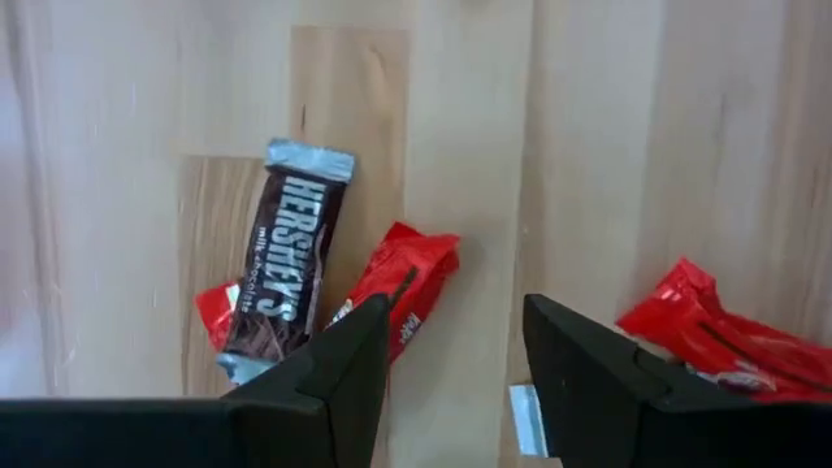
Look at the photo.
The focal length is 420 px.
Q: How far is the red wrapper at x=770, y=365 from the tool's pointing line, up or down, in the wrist camera image? Give it in centimeters. Leave out the unit. Use signs: + is down.
A: +4.0
Q: Which side of the fingers is the red wrapper at x=770, y=365 on, and how far over? Give it in centimeters. Leave out the unit. Count right as positive.
A: +11.7
Q: how much further does the gripper need to advance to be level with the red wrapper at x=770, y=365
Give it in centimeters. Leave out the unit.
A: 3.0
